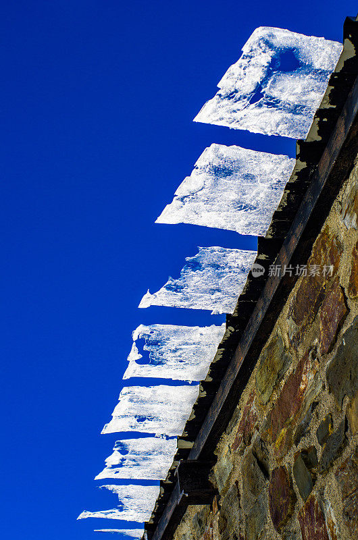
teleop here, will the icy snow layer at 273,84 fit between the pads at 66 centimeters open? Yep
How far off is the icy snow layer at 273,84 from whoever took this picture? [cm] Approximately 213.9 centimeters.
